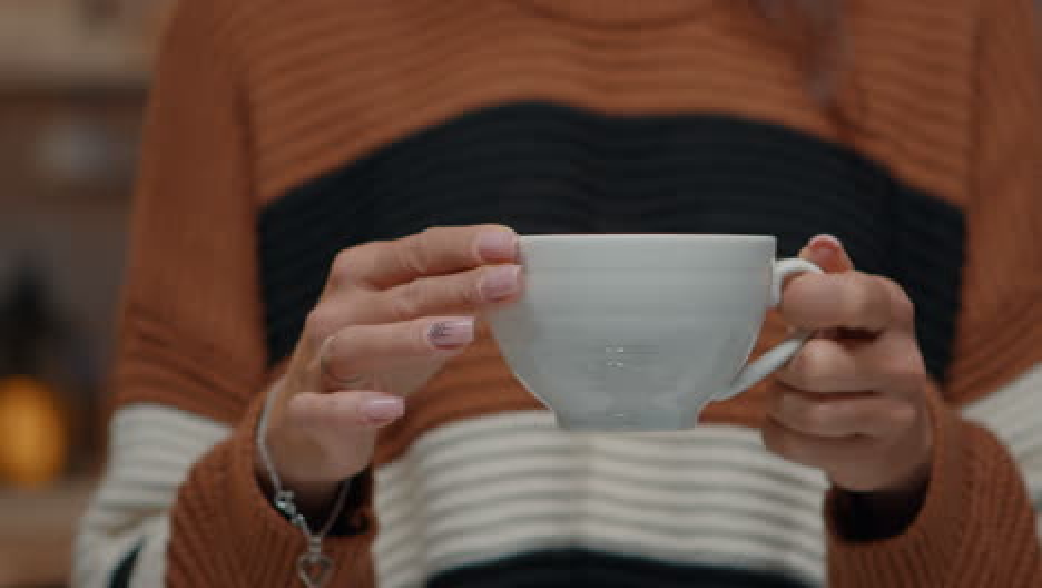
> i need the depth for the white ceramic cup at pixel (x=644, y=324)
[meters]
0.738 m
